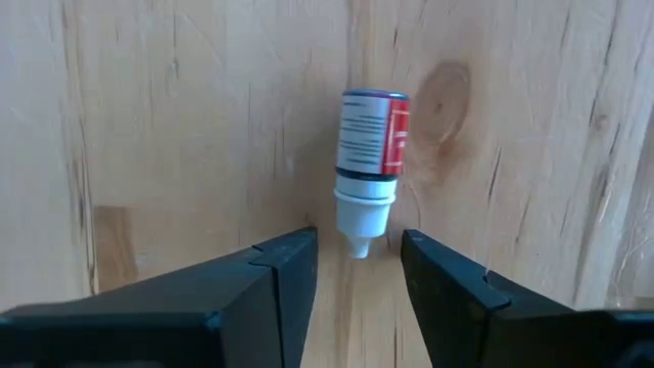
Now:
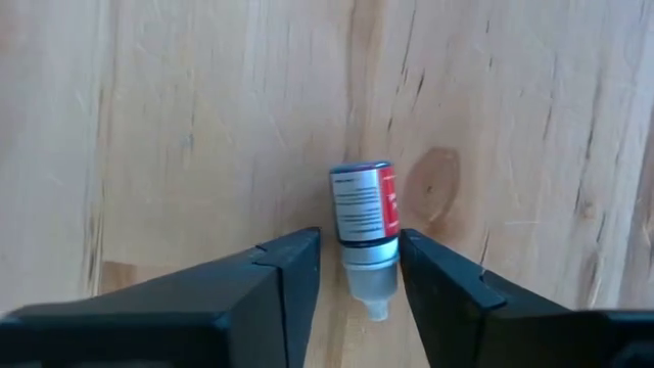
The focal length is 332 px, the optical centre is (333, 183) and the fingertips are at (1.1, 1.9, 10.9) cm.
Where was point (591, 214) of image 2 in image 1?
[605, 126]
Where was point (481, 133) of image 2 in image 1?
[495, 42]
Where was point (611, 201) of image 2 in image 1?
[627, 111]
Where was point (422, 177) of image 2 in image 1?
[431, 94]
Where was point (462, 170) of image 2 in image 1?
[473, 85]
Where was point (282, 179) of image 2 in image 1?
[281, 102]
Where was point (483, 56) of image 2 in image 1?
out of view
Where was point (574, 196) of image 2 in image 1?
[589, 108]
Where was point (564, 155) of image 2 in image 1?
[581, 64]
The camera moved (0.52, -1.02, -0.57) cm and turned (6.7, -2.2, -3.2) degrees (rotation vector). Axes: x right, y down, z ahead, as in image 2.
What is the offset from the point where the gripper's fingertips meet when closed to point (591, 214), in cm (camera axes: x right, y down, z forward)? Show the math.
Match in image 1: (605, 126)
Lens distortion: small
Corrected for the turn = (605, 126) rotated by (-6.7, 2.2, 3.2) degrees = (626, 180)
Shift in x = 626 - 591 = 35 px
Pixels from centre = 626 - 333 = 293 px
Depth = (focal length * move right - pixels from centre * move ahead) / shift = (332 * 0.52 - 293 * (-0.57)) / 35 = (172.64 - (-167.01)) / 35 = 339.65 / 35 = 9.7 cm
Right of the camera = (x - centre x) * depth / focal length = (591 - 333) * 9.7 / 332 = 7.5 cm
Down from the camera = (y - centre y) * depth / focal length = (214 - 183) * 9.7 / 332 = 0.9 cm
Offset = (right, down, depth) - fingertips = (7.5, 0.9, 9.7) - (1.1, 1.9, 10.9) = (6.4, -1.0, -1.2) cm
Between the fingers? no
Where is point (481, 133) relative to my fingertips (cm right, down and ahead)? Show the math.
Match in image 1: (495, 42)
Lens distortion: small
Corrected for the turn = (495, 42) rotated by (-6.7, 2.2, 3.2) degrees = (511, 93)
Shift in y = 93 - 133 = -40 px
Pixels from centre = 93 - 183 = -90 px
Depth = (focal length * move down - pixels from centre * move ahead) / shift = (332 * (-1.02) - (-90) * (-0.57)) / (-40) = (-338.64 - 51.3) / (-40) = -389.94 / (-40) = 9.7 cm
Right of the camera = (x - centre x) * depth / focal length = (481 - 333) * 9.7 / 332 = 4.3 cm
Down from the camera = (y - centre y) * depth / focal length = (133 - 183) * 9.7 / 332 = -1.5 cm
Offset = (right, down, depth) - fingertips = (4.3, -1.5, 9.7) - (1.1, 1.9, 10.9) = (3.2, -3.4, -1.2) cm
Between the fingers? no
